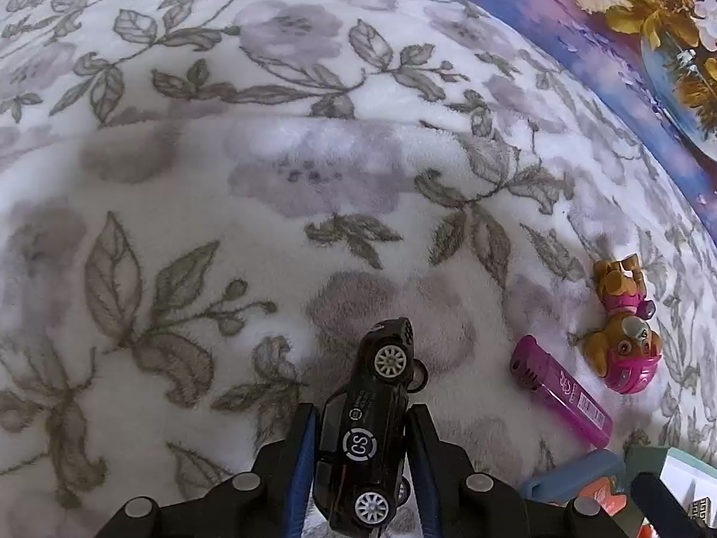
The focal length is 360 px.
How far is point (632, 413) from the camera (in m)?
0.169
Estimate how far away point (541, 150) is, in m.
0.181
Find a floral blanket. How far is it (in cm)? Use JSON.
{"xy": [189, 151], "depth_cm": 12.2}
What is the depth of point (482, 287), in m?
0.151
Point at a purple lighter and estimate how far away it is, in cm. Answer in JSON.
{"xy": [536, 370], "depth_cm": 14.0}
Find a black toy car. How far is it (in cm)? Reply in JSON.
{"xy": [359, 489], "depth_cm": 9.2}
